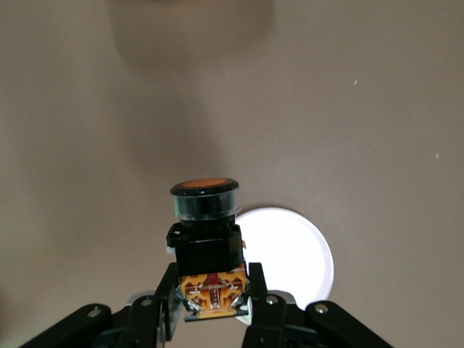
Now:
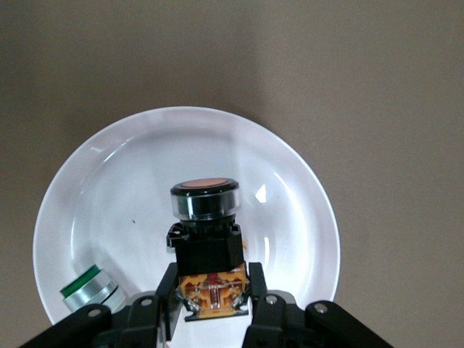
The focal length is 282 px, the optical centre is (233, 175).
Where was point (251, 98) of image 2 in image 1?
[282, 199]
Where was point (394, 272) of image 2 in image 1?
[361, 260]
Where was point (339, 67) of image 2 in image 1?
[315, 180]
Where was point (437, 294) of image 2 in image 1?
[383, 266]
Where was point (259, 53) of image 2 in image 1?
[282, 181]
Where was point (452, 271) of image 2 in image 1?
[387, 255]
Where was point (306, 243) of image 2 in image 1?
[318, 254]
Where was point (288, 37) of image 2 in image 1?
[292, 173]
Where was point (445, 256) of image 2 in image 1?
[382, 249]
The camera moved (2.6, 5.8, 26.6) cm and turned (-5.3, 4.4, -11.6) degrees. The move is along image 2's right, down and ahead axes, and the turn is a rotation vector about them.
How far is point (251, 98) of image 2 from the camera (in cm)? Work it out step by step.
Same point in image 1: (282, 199)
Lens distortion: small
Corrected for the turn = (282, 199) rotated by (5.3, -4.4, 11.6) degrees = (257, 180)
Disparity in y = 180 - 98 = 82 px
Pixels from centre = 180 - 175 = 5 px
Depth = (focal length * move down - pixels from centre * move ahead) / disparity = (282 * 5.8 - 5 * 26.6) / 82 = (1635.6 - 133) / 82 = 1502.6 / 82 = 18.3 cm
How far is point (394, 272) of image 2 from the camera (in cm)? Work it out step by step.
Same point in image 1: (361, 260)
Lens distortion: small
Corrected for the turn = (361, 260) rotated by (5.3, -4.4, 11.6) degrees = (317, 251)
Disparity in x = 317 - 394 = -77 px
Pixels from centre = 317 - 233 = 84 px
Depth = (focal length * move right - pixels from centre * move ahead) / disparity = (282 * 2.6 - 84 * 26.6) / (-77) = (733.2 - 2234.4) / (-77) = -1501.2 / (-77) = 19.5 cm
